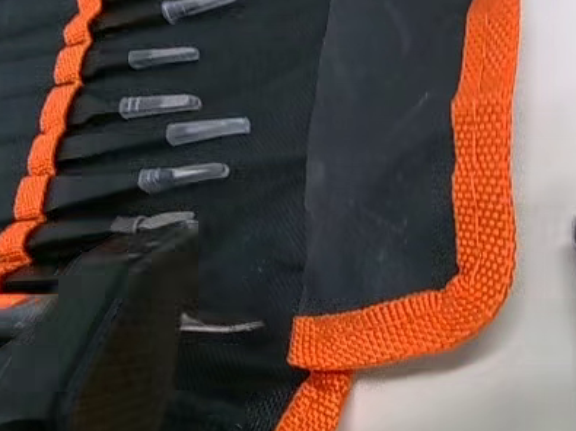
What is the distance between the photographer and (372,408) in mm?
106

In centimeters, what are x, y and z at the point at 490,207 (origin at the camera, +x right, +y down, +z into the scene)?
(3.3, -0.1, 9.1)

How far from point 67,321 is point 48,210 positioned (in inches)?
3.52

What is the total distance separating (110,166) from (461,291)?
0.321 ft

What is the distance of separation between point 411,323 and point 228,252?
4.9 cm

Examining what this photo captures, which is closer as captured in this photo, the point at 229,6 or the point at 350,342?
the point at 350,342

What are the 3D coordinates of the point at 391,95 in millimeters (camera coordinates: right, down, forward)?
(21, -24, 114)

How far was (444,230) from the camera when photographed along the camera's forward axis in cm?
9.5

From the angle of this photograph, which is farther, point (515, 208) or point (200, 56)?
point (200, 56)

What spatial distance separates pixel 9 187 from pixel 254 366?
92mm

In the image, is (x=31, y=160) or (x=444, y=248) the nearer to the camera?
(x=444, y=248)

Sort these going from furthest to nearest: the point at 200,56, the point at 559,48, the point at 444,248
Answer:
1. the point at 200,56
2. the point at 559,48
3. the point at 444,248

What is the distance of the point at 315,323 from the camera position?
0.103 metres

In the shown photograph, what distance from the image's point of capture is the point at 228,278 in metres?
0.126

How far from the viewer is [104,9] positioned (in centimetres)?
17.3

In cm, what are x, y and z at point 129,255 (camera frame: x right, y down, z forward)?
(-2.1, 0.5, 7.9)

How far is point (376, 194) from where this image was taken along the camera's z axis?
107mm

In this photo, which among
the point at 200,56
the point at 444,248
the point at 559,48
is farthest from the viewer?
the point at 200,56

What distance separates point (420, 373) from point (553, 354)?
0.024 m

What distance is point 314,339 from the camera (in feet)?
0.334

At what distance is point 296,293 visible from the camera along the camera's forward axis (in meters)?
0.110

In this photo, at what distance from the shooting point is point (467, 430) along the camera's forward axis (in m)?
0.098

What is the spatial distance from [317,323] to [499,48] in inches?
2.36
